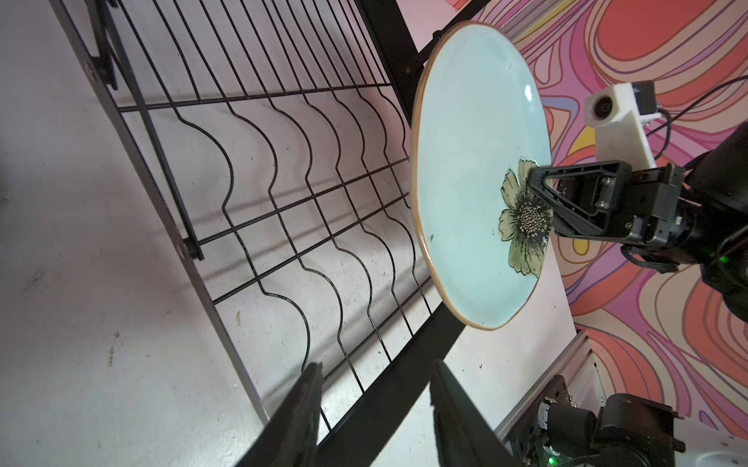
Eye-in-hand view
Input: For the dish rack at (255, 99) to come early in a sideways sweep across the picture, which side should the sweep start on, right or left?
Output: Left
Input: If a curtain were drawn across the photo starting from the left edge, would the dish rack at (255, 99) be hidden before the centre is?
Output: Yes
